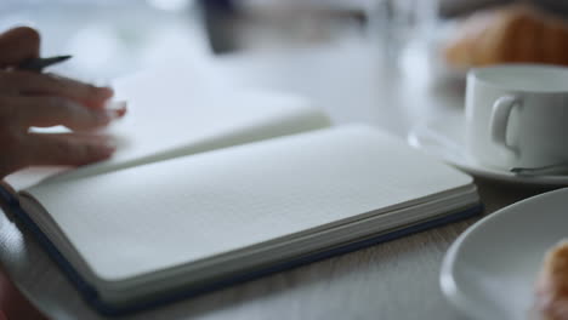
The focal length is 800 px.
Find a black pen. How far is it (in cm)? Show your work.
Pixel: (40, 63)
Endpoints: (16, 68), (71, 56)
Span in the image = √((71 - 16)² + (68 - 56)²) = 56 px
Real span ≈ 3.4 cm
Distance from the camera = focal length × real span / span in the image = 800 × 3.4 / 56 = 48.6 cm
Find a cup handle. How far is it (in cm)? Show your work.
Pixel: (501, 120)
Endpoints: (501, 146), (504, 96)
Span in the image = √((504 - 501)² + (146 - 96)²) = 50 px
Real span ≈ 2.8 cm
Distance from the camera = focal length × real span / span in the image = 800 × 2.8 / 50 = 44.8 cm
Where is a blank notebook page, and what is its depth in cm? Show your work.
Pixel: (238, 199)
Endpoints: (63, 228), (467, 177)
Span in the image = √((467 - 63)² + (228 - 177)²) = 407 px
Real span ≈ 21.4 cm
Distance from the camera = focal length × real span / span in the image = 800 × 21.4 / 407 = 42.1 cm
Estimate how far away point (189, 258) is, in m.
0.368
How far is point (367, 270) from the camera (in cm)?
38.6
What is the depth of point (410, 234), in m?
0.411
